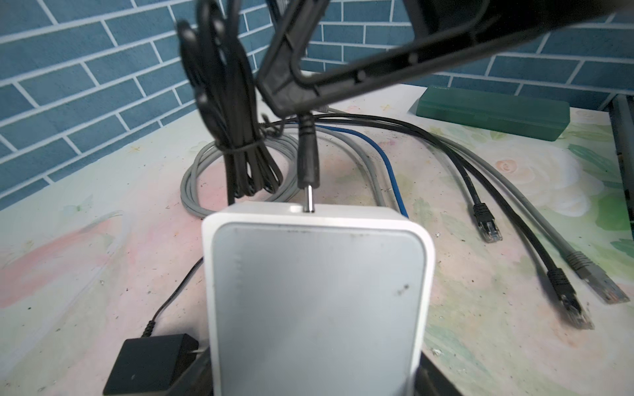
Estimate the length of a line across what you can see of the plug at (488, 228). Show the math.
Physical span ≈ 4.2 cm
Edge pixels: (478, 203), (494, 242)
Span in pixels = √((494 − 478)² + (242 − 203)²) = 42 px
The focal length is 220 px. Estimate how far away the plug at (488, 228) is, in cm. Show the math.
Distance from the camera = focal length × physical span / span in pixels = 220 × 4.2 / 42 = 22.0 cm
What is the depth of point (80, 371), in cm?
18.9
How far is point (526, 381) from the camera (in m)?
0.156
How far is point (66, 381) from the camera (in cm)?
18.5
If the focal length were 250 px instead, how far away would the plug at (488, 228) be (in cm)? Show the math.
Distance from the camera = focal length × physical span / span in pixels = 250 × 4.2 / 42 = 25.0 cm
